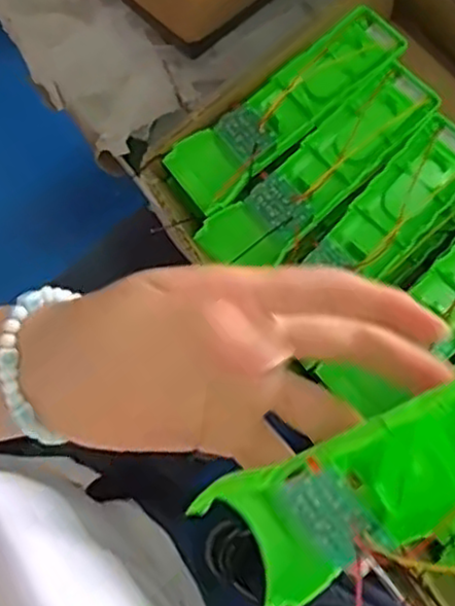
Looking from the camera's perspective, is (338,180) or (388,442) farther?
(338,180)

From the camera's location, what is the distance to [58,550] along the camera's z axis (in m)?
0.358

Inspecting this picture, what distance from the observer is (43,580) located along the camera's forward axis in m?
0.329

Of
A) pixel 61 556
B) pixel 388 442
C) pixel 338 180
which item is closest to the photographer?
pixel 388 442

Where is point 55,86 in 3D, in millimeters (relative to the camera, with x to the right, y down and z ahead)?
(-130, -163, 520)

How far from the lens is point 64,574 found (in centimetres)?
34.8

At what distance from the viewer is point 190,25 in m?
0.450

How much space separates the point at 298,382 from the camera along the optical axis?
28.8 cm

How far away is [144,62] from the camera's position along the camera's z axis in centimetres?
50.3

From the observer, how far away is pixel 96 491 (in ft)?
1.781

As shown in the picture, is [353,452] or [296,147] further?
[296,147]

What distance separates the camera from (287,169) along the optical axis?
0.424 m

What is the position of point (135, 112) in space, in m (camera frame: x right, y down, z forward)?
(-0.066, -0.136, 0.495)

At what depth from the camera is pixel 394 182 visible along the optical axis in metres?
0.416

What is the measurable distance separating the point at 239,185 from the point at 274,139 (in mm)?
35

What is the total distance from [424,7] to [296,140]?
11.2 cm

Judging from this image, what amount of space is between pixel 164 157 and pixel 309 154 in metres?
0.090

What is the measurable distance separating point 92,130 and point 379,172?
210mm

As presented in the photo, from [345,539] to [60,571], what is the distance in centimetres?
15.1

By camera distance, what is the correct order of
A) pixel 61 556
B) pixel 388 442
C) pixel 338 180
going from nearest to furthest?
pixel 388 442, pixel 61 556, pixel 338 180

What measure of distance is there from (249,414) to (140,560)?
0.275 meters

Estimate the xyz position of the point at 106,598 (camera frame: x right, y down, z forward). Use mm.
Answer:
(-57, 136, 368)

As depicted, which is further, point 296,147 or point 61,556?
point 296,147
